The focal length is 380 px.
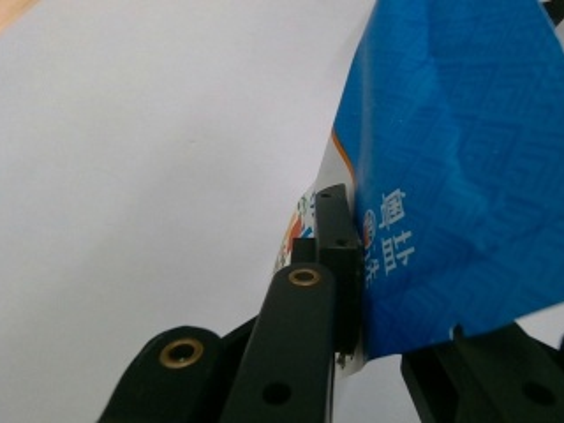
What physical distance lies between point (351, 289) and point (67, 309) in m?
0.188

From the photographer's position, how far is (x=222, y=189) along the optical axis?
0.248m

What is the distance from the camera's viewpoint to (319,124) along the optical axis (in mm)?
273

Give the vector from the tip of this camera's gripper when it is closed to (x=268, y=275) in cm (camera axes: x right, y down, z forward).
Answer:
(-2.6, 3.6, 11.7)

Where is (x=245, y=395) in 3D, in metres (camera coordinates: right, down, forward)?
(-0.005, 0.024, 0.050)

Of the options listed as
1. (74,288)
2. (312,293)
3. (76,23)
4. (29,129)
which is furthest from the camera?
(76,23)

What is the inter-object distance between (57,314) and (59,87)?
154mm

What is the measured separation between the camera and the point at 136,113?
10.49 inches

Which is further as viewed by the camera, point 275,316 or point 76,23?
point 76,23

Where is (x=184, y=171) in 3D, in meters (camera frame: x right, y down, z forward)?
(-0.062, -0.025, 0.251)

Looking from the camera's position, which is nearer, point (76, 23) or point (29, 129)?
point (29, 129)

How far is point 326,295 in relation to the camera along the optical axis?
0.227 ft

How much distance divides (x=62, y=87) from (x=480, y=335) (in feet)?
0.977

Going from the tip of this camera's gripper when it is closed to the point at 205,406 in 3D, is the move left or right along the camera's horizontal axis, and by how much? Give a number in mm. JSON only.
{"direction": "left", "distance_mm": 29}

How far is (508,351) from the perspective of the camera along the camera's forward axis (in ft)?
0.173

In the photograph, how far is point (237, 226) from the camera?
23.9cm

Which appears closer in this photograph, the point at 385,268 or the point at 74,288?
the point at 385,268

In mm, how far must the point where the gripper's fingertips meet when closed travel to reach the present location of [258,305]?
126

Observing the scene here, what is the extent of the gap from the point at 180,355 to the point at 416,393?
44mm

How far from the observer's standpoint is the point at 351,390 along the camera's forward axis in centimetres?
20.6

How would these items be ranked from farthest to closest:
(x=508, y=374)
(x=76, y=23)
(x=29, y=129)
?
(x=76, y=23) > (x=29, y=129) > (x=508, y=374)

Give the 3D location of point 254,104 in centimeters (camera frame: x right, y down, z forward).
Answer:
(-1.9, -7.6, 27.5)

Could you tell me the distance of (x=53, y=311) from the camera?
0.701ft

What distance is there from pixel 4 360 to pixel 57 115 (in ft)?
0.494

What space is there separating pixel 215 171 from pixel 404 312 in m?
0.197

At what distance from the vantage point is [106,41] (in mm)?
290

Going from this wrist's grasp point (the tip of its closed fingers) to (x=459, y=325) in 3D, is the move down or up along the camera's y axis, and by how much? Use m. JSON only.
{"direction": "down", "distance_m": 0.017}
